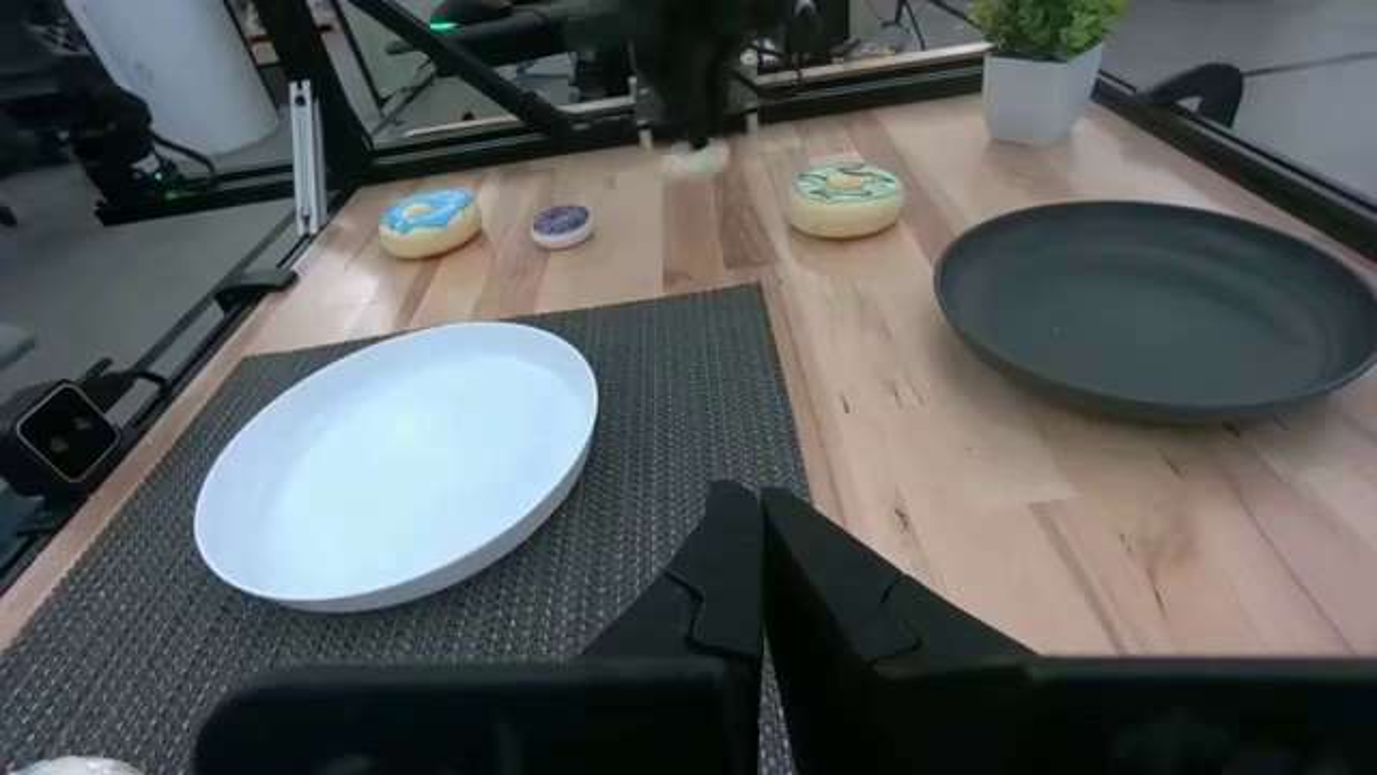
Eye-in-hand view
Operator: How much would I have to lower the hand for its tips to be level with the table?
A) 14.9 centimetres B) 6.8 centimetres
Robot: A
